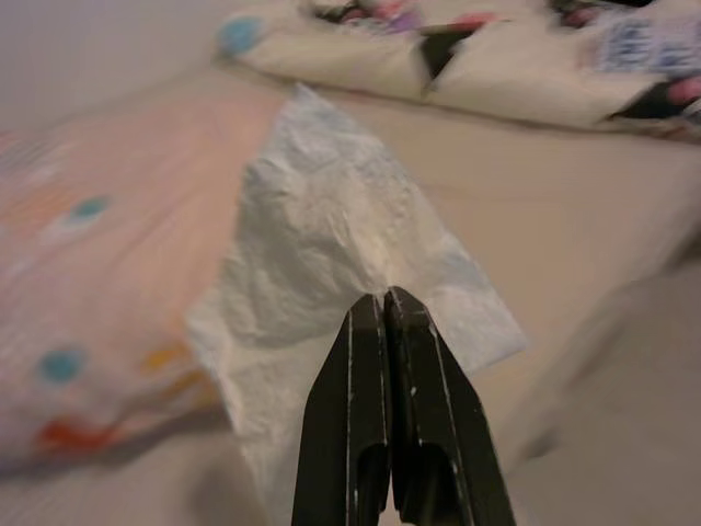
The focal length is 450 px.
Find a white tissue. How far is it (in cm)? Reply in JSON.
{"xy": [336, 227], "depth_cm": 12.7}
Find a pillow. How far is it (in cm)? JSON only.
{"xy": [117, 199], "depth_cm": 36.4}
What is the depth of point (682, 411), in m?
0.815
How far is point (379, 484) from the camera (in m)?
0.067
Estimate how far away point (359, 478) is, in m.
0.063
